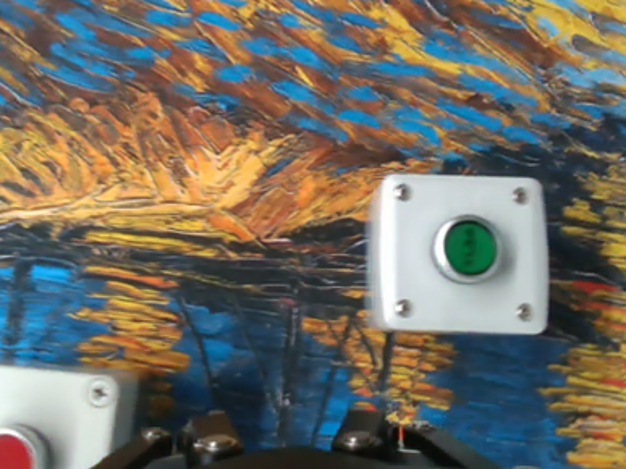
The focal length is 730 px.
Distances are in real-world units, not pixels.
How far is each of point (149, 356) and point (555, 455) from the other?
8.57 inches

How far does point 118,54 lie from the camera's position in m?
0.407

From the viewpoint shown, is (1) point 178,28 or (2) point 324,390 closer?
(2) point 324,390

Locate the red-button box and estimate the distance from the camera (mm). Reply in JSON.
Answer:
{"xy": [23, 443], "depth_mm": 284}

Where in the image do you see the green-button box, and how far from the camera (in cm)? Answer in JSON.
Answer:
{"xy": [455, 253], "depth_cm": 31.5}

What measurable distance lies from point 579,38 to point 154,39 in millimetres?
242

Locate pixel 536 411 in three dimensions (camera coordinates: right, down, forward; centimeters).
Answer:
(11.7, 9.3, 38.8)

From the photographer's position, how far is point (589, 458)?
38.6 cm

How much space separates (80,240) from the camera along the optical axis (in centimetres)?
39.1

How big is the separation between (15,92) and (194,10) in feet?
0.361

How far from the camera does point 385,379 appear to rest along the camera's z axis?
38.7 centimetres

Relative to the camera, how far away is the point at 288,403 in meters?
0.384

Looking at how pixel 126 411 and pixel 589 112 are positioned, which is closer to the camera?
pixel 126 411

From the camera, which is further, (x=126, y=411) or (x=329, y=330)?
(x=329, y=330)

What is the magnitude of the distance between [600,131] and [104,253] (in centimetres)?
28.2

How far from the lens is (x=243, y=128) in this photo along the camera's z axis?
1.327 ft

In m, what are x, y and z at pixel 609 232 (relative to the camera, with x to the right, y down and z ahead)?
(0.162, -0.001, 0.404)

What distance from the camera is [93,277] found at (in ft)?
1.275

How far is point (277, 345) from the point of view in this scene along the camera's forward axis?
0.388 metres
